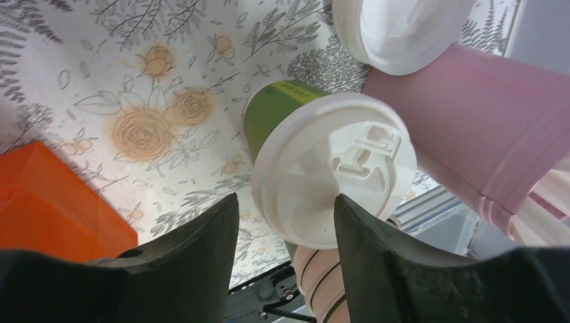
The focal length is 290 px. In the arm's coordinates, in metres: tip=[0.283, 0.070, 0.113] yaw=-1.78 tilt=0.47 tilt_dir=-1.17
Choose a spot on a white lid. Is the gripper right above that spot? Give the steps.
White lid: at (396, 33)
Going straight down, the gripper lands at: (286, 200)
Error right in the picture ≈ 0.116 m
Error up in the picture ≈ 0.057 m
Picture right, in the arm's axes = (cos(yaw), sin(yaw)) = (cos(-1.78), sin(-1.78)) = (-0.208, -0.978)
Picture up, in the arm's axes = (-sin(yaw), cos(yaw)) = (0.978, -0.208)
Move = error right * picture right + error up * picture up = 0.116 * (-0.208, -0.978) + 0.057 * (0.978, -0.208) = (0.032, -0.125) m
New position = tip + move = (0.283, 0.070) + (0.032, -0.125) = (0.315, -0.055) m
Distance to move = sqrt(0.032^2 + (-0.125)^2) = 0.129 m
Lined up (within 0.02 m)? 0.129 >= 0.02, so no
